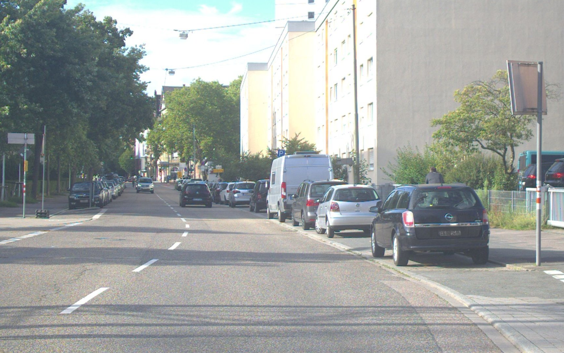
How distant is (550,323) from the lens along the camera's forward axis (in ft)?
38.7

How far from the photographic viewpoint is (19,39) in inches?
1788

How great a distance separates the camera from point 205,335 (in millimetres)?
10763

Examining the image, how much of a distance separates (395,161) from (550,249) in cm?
4333

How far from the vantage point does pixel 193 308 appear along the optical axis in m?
13.0

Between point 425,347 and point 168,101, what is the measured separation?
6452cm

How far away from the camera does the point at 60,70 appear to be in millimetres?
48374

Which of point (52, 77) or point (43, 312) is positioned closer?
point (43, 312)

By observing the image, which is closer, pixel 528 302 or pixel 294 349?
pixel 294 349

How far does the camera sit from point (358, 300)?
14506mm

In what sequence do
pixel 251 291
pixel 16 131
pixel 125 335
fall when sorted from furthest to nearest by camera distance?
pixel 16 131
pixel 251 291
pixel 125 335

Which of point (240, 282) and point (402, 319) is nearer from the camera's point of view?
point (402, 319)

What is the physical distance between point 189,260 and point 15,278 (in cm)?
483

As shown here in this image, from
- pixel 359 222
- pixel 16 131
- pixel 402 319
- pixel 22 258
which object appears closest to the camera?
pixel 402 319

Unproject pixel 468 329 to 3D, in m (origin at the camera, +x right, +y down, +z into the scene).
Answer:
(1.88, 1.52, 11.32)

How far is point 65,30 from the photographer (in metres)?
46.6

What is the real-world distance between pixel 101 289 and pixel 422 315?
4.77m

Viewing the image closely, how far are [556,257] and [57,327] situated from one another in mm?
12373

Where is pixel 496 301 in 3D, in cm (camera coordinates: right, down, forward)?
(271, 157, 1422)

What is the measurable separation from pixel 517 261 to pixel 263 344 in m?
11.5

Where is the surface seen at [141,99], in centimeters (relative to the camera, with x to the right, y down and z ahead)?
(-903, -495, 7230)

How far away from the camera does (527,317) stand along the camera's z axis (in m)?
12.3

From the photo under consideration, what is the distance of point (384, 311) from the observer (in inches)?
515
